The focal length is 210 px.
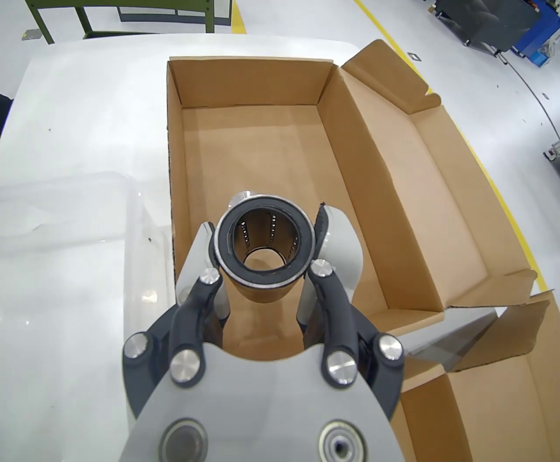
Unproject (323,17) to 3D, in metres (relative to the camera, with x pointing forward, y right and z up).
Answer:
(1.605, 0.412, 1.687)

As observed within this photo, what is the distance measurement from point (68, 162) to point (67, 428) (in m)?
0.271

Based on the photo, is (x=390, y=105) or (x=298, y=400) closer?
(x=298, y=400)

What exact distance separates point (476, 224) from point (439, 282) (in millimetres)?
204

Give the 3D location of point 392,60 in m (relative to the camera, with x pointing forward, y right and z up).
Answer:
(0.270, 0.164, 0.223)

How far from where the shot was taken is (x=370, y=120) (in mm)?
240

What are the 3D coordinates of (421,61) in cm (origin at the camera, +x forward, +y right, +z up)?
(162.5, 124.1, 135.9)

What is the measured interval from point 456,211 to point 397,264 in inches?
7.41

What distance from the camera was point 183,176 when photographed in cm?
22.9

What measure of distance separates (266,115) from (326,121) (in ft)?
0.286

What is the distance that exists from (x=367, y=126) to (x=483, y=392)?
0.277m

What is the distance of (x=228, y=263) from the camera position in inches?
3.94

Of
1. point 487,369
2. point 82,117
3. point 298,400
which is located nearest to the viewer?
point 298,400

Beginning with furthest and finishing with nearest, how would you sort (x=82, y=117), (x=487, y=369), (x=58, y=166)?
(x=82, y=117)
(x=58, y=166)
(x=487, y=369)

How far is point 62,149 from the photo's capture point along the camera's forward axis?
241mm

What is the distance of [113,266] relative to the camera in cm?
20.5

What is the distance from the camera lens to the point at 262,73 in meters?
0.258

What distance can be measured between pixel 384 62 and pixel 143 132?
1.107 feet

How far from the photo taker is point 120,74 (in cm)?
29.5

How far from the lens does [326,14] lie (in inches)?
64.17

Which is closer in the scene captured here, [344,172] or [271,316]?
[271,316]

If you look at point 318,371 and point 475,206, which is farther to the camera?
point 475,206

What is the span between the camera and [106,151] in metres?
0.249
